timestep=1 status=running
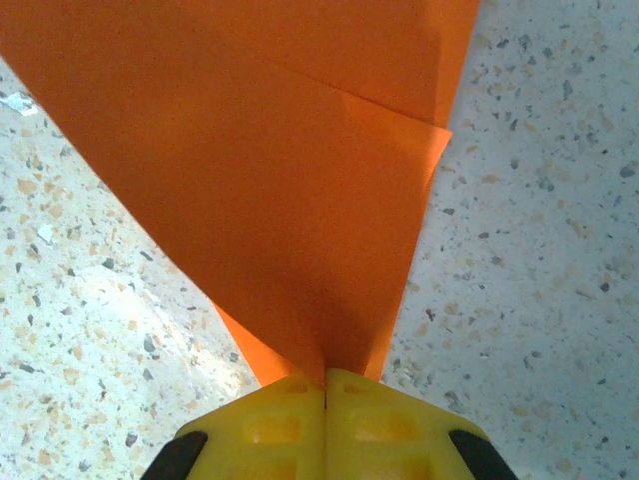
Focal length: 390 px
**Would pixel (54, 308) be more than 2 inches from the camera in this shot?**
Yes.

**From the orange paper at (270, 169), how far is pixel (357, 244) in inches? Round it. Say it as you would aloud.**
One inch.

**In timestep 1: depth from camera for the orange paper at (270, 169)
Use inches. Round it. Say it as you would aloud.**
Four inches.

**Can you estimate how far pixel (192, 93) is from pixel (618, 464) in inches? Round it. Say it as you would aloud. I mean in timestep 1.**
Five inches.

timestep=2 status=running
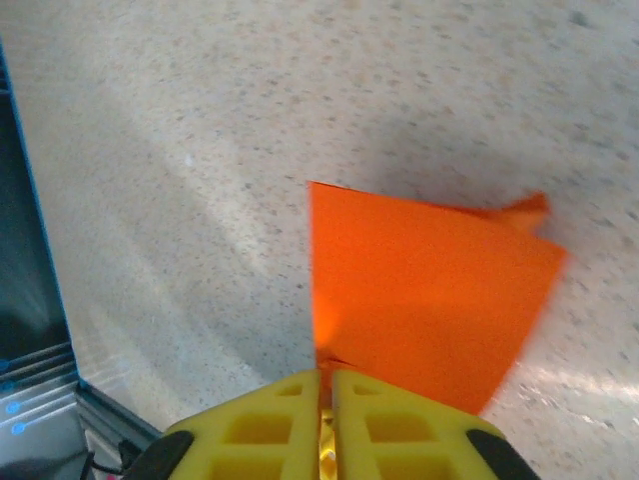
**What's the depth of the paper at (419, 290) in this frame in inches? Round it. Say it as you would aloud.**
Seven inches.

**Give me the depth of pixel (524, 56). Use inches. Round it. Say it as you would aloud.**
Six inches.

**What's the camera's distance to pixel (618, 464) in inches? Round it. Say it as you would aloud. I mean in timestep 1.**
Four inches.

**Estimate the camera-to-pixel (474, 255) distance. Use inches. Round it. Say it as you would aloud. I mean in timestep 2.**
Six inches.

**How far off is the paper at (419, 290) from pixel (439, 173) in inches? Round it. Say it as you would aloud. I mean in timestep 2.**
Two inches.

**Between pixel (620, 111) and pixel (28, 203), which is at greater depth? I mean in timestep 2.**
Pixel (28, 203).

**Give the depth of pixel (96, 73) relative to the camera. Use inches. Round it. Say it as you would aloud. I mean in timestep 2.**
Fifteen inches.

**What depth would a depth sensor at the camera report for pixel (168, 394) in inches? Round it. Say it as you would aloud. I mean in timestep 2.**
Sixteen inches.

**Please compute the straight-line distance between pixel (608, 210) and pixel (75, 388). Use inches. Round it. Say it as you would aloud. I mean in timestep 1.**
Five inches.

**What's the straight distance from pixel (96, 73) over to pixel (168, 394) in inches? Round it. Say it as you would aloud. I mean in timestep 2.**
Thirteen inches.

